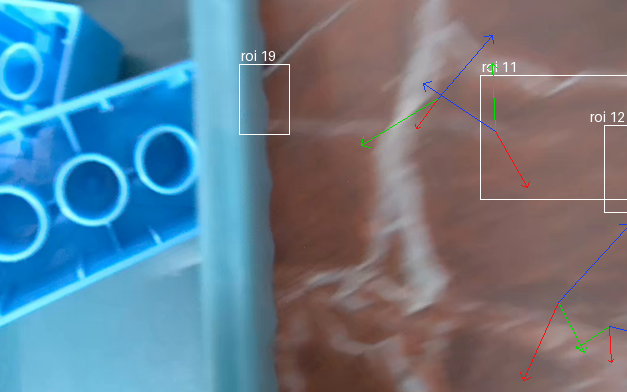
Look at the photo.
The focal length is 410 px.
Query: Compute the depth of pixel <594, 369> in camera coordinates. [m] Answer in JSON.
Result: {"result_m": 0.098}
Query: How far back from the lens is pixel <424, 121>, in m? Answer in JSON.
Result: {"result_m": 0.104}
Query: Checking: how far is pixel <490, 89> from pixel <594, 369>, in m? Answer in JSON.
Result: {"result_m": 0.062}
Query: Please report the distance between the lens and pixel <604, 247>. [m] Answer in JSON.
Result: {"result_m": 0.099}
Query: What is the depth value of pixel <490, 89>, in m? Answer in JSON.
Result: {"result_m": 0.103}
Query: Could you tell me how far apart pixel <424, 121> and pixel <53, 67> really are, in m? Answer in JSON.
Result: {"result_m": 0.091}
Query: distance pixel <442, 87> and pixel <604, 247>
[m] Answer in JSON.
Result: {"result_m": 0.047}
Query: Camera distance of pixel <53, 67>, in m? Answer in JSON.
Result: {"result_m": 0.094}
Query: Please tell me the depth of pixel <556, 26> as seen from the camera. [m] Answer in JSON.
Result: {"result_m": 0.103}
